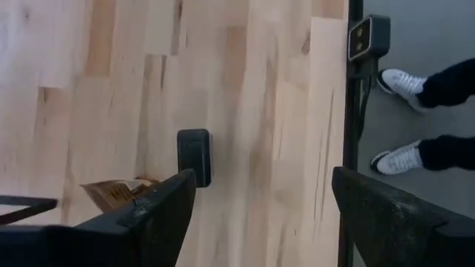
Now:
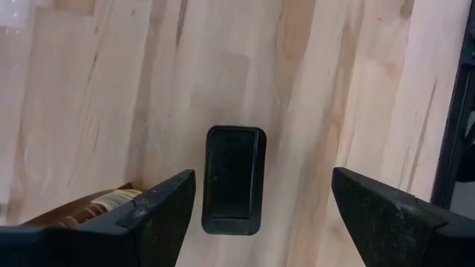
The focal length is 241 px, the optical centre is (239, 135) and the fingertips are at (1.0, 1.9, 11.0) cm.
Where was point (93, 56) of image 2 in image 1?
[110, 101]
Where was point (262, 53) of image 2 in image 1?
[215, 87]
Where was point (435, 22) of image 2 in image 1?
[326, 55]
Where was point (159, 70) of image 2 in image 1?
[152, 104]
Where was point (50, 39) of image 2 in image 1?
[84, 93]
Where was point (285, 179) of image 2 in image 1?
[240, 165]
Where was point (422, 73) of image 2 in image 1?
[323, 87]
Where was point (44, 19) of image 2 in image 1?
[80, 82]
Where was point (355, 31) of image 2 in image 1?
[274, 65]
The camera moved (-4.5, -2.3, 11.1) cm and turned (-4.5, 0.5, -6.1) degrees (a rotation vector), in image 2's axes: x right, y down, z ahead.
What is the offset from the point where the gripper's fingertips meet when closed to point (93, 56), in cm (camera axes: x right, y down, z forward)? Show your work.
Same point in image 1: (110, 101)
Lens distortion: small
With the camera's turn undone = (110, 101) rotated by (4.5, -0.5, 6.1) degrees = (111, 67)
Shift in x = 111 - 93 = 18 px
Pixels from centre = 111 - 239 = -128 px
Depth = (focal length * move right - pixels from centre * move ahead) / shift = (241 * (-4.5) - (-128) * 11.1) / 18 = (-1084.5 - (-1420.8)) / 18 = 336.3 / 18 = 18.7 cm
Right of the camera ≈ -11.5 cm
Down from the camera ≈ -6.2 cm
Offset = (right, down, depth) - fingertips = (-11.5, -6.2, 18.7) - (1.0, 1.9, 11.0) = (-12.5, -8.1, 7.7) cm
Would the fingertips close on that exact spot? no
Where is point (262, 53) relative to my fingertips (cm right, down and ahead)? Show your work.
Same point in image 1: (215, 87)
Lens distortion: small
With the camera's turn undone = (215, 87) rotated by (4.5, -0.5, 6.1) degrees = (219, 64)
Shift in x = 219 - 262 = -43 px
Pixels from centre = 219 - 239 = -20 px
Depth = (focal length * move right - pixels from centre * move ahead) / shift = (241 * (-4.5) - (-20) * 11.1) / (-43) = (-1084.5 - (-222)) / (-43) = -862.5 / (-43) = 20.1 cm
Right of the camera = (x - centre x) * depth / focal length = (262 - 239) * 20.1 / 241 = 1.9 cm
Down from the camera = (y - centre y) * depth / focal length = (53 - 135) * 20.1 / 241 = -6.8 cm
Offset = (right, down, depth) - fingertips = (1.9, -6.8, 20.1) - (1.0, 1.9, 11.0) = (0.9, -8.7, 9.1) cm
Would the fingertips close on that exact spot? no
